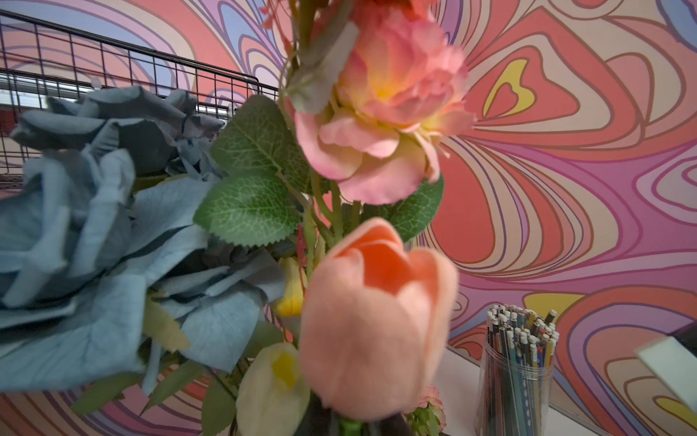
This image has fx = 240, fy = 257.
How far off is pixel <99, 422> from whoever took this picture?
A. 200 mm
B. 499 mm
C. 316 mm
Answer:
C
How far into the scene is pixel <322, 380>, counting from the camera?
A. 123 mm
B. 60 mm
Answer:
B
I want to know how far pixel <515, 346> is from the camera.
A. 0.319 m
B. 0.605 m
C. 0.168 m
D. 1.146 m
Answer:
A
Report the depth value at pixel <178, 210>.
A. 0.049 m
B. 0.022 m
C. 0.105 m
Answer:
C
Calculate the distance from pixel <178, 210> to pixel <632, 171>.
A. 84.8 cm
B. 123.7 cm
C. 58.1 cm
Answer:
C
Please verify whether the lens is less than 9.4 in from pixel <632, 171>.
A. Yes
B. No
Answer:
B
